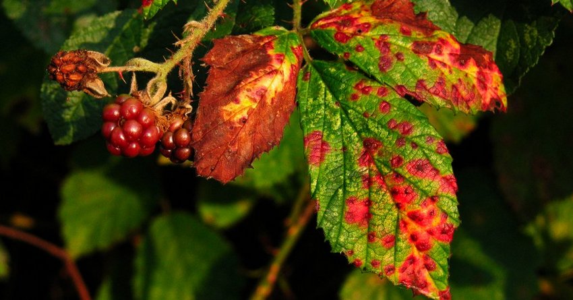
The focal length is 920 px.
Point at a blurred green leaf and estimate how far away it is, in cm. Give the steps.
Position in the image: (79, 104)
Endpoints: (54, 142), (129, 10)
Size in the image = sqrt((129 - 54)**2 + (142 - 10)**2) = 152 px
Physical size ~ 4.4 cm
Distance = focal length * physical size / size in the image = 920 * 4.4 / 152 = 26.6 cm
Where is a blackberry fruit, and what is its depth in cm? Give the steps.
Position in the image: (129, 127)
Endpoints: (115, 99), (145, 155)
Size in the image = sqrt((145 - 115)**2 + (155 - 99)**2) = 64 px
Physical size ~ 1.6 cm
Distance = focal length * physical size / size in the image = 920 * 1.6 / 64 = 23.0 cm
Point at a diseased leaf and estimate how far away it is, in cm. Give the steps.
Position in the image: (245, 100)
Endpoints: (212, 176), (276, 27)
Size in the image = sqrt((276 - 212)**2 + (176 - 27)**2) = 162 px
Physical size ~ 4.1 cm
Distance = focal length * physical size / size in the image = 920 * 4.1 / 162 = 23.3 cm
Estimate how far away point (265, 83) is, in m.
0.233
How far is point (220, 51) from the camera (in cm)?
23.2
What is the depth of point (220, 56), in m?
0.232
